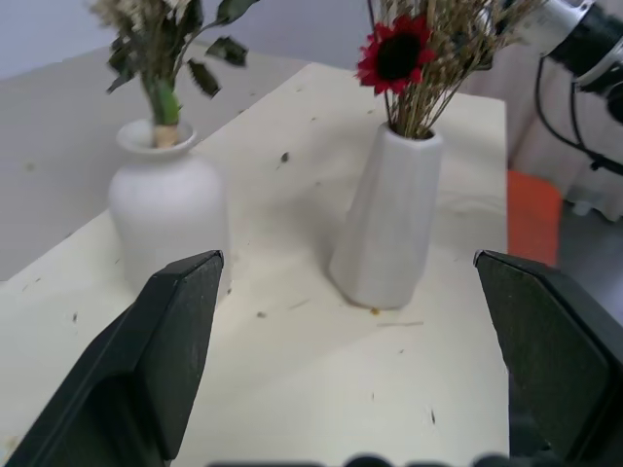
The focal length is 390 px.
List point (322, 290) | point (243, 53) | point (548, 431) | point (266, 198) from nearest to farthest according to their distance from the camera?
1. point (548, 431)
2. point (243, 53)
3. point (322, 290)
4. point (266, 198)

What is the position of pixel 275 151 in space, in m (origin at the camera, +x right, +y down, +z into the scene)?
(-0.045, -0.105, 0.483)

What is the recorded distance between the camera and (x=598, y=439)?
0.062 metres

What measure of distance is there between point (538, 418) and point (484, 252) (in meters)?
0.041

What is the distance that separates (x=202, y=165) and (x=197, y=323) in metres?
0.190

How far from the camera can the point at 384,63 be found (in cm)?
22.3

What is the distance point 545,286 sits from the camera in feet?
0.243

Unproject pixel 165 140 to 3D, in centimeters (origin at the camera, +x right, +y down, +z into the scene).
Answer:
(-8.9, -5.7, 23.3)

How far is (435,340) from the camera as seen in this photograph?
289 mm

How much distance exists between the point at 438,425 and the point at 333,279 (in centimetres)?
13.5

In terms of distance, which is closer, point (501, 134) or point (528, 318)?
point (528, 318)

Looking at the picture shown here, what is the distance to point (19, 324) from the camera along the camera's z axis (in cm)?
27.5

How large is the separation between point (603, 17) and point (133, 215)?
1.374 feet

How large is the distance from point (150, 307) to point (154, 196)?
0.574ft

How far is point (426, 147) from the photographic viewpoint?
0.239 metres

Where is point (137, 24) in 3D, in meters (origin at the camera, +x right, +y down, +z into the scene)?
(-0.090, -0.109, 0.197)

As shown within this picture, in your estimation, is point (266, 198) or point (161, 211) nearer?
point (161, 211)

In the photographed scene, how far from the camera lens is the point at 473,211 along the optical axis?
41.6 centimetres

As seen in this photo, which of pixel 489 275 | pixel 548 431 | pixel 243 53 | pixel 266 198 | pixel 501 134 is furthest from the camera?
pixel 501 134

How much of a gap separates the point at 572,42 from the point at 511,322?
373 mm

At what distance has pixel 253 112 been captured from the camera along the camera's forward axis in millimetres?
565

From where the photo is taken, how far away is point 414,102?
23.1 cm
